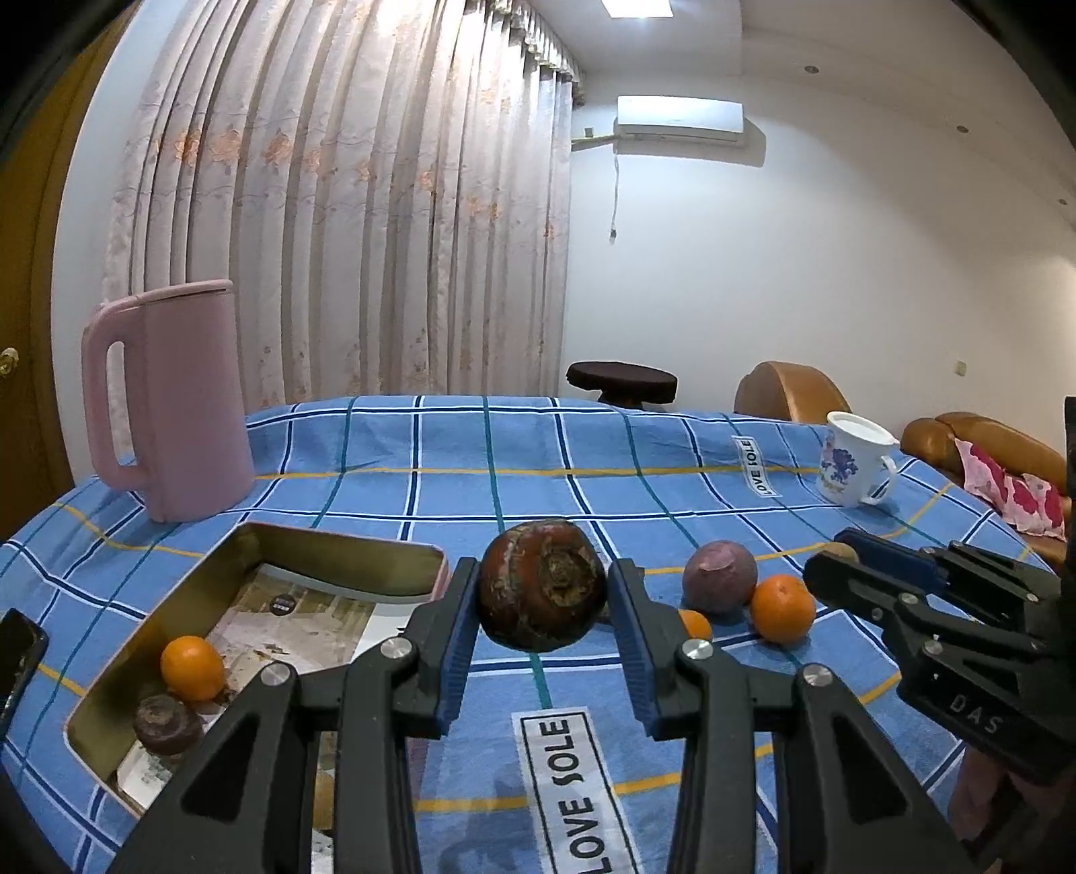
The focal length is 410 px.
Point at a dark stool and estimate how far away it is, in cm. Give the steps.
Location: (622, 384)
Edges: (566, 377), (675, 392)
Size in the image = √((675 - 566)² + (392 - 377)²) = 110 px
Actual size ≈ 59.0 cm
Distance from the camera = focal length × actual size / size in the image = 410 × 59.0 / 110 = 219.9 cm
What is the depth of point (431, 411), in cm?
43.8
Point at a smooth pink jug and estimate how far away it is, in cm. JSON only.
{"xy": [192, 468], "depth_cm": 27.4}
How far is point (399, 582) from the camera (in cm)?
22.9
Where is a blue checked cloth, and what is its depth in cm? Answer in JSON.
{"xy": [442, 471], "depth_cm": 40.4}
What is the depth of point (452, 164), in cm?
126.0
